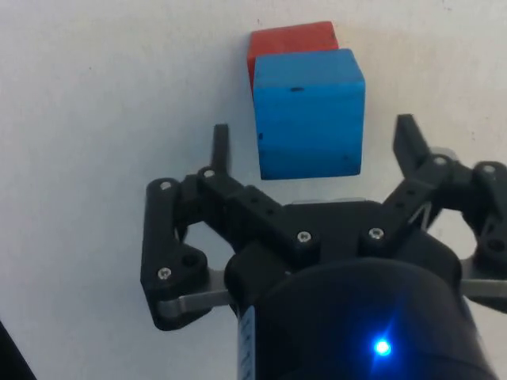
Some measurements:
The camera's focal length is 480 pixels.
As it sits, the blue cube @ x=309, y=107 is 10.4 centimetres tall.
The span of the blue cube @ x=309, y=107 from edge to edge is 4.8 centimetres.
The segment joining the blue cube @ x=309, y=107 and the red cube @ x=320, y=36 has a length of 7.6 centimetres.
